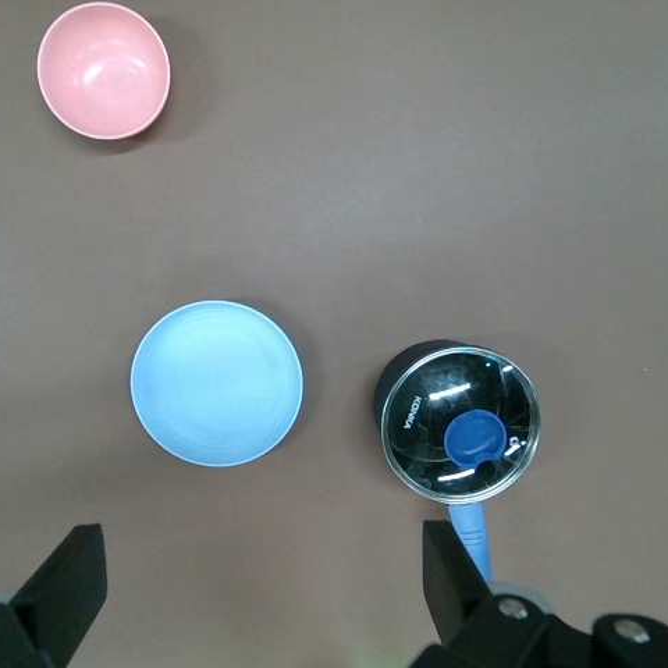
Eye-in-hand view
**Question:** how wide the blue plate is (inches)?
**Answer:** Roughly 7.9 in.

